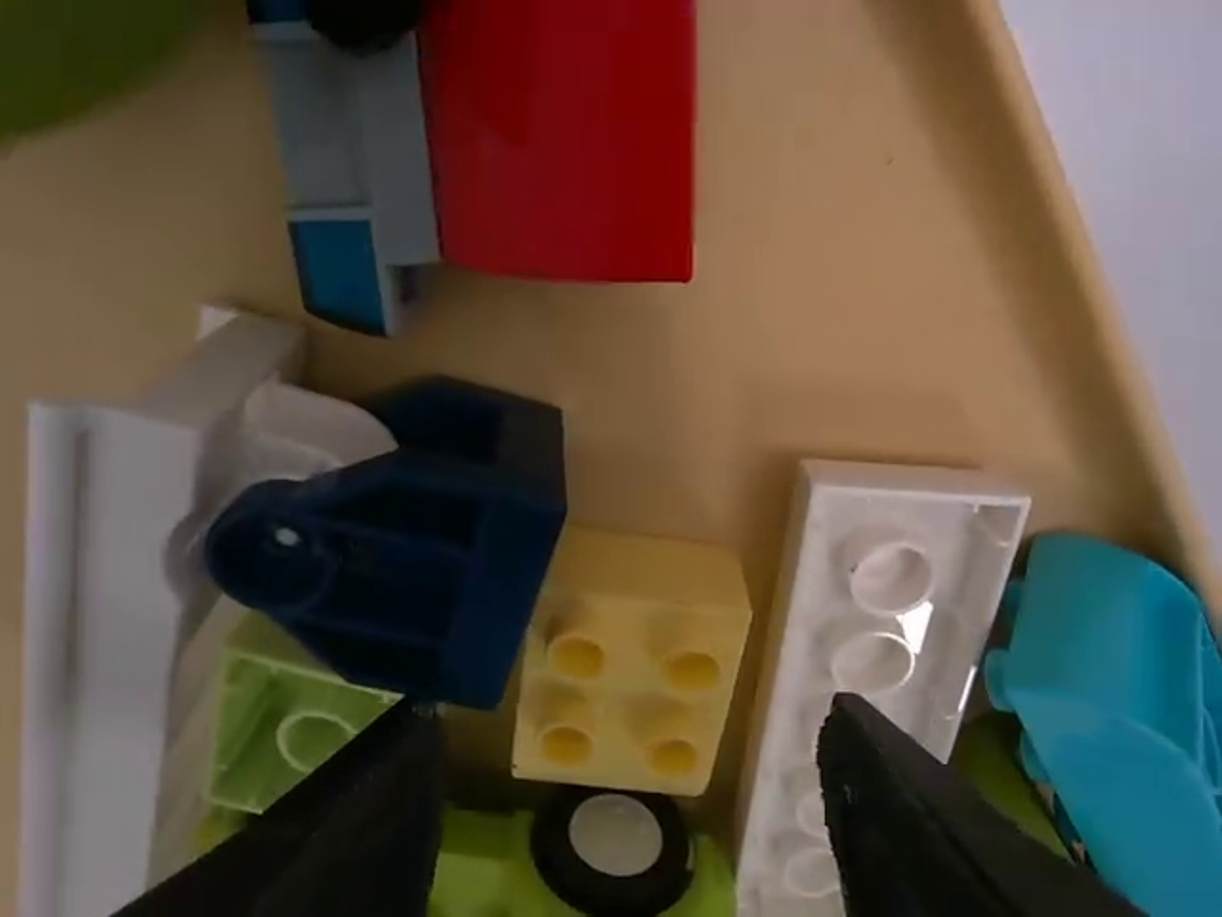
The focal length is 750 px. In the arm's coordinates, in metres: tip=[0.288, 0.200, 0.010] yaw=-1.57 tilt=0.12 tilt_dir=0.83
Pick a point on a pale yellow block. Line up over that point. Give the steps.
Pale yellow block: at (631, 660)
Going straight down, the gripper lands at: (641, 655)
Error right in the image ≈ -0.001 m
Error up in the image ≈ -0.001 m
Image right, in the arm's axes = (cos(yaw), sin(yaw)) = (cos(-1.57), sin(-1.57)) = (0.001, -1.000)
Image up, in the arm's axes = (-sin(yaw), cos(yaw)) = (1.000, 0.001)
Move = error right · image right + error up · image up = -0.001 · (0.001, -1.000) + (-0.001) · (1.000, 0.001) = (-0.001, 0.001) m
Target = tip + move = (0.288, 0.200) + (-0.001, 0.001) = (0.287, 0.201) m
Length of the move = √((-0.001)² + 0.001²) = 0.001 m
Lined up to begin with (within 0.02 m)? 0.001 < 0.02, so yes
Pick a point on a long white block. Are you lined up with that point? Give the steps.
Long white block: at (869, 660)
Going straight down, the gripper lands at: (641, 655)
Error right in the image ≈ 0.037 m
Error up in the image ≈ -0.009 m
Image right, in the arm's axes = (cos(yaw), sin(yaw)) = (cos(-1.57), sin(-1.57)) = (0.001, -1.000)
Image up, in the arm's axes = (-sin(yaw), cos(yaw)) = (1.000, 0.001)
Move = error right · image right + error up · image up = 0.037 · (0.001, -1.000) + (-0.009) · (1.000, 0.001) = (-0.009, -0.037) m
Target = tip + move = (0.288, 0.200) + (-0.009, -0.037) = (0.279, 0.163) m
Length of the move = √((-0.009)² + (-0.037)²) = 0.038 m
Lined up (within 0.02 m)? 0.038 ≥ 0.02, so no
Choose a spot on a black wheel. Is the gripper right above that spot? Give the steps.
Black wheel: at (611, 849)
Going straight down, the gripper lands at: (641, 655)
Error right in the image ≈ -0.005 m
Error up in the image ≈ -0.045 m
Image right, in the arm's axes = (cos(yaw), sin(yaw)) = (cos(-1.57), sin(-1.57)) = (0.001, -1.000)
Image up, in the arm's axes = (-sin(yaw), cos(yaw)) = (1.000, 0.001)
Move = error right · image right + error up · image up = -0.005 · (0.001, -1.000) + (-0.045) · (1.000, 0.001) = (-0.045, 0.005) m
Target = tip + move = (0.288, 0.200) + (-0.045, 0.005) = (0.243, 0.205) m
Length of the move = √((-0.045)² + 0.005²) = 0.045 m
Lined up (within 0.02 m)? 0.045 ≥ 0.02, so no
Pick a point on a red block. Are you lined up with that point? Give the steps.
Red block: at (564, 144)
Going straight down, the gripper lands at: (641, 655)
Error right in the image ≈ -0.007 m
Error up in the image ≈ 0.069 m
Image right, in the arm's axes = (cos(yaw), sin(yaw)) = (cos(-1.57), sin(-1.57)) = (0.001, -1.000)
Image up, in the arm's axes = (-sin(yaw), cos(yaw)) = (1.000, 0.001)
Move = error right · image right + error up · image up = -0.007 · (0.001, -1.000) + 0.069 · (1.000, 0.001) = (0.069, 0.007) m
Target = tip + move = (0.288, 0.200) + (0.069, 0.007) = (0.357, 0.207) m
Length of the move = √(0.069² + 0.007²) = 0.069 m
Lined up (within 0.02 m)? 0.069 ≥ 0.02, so no
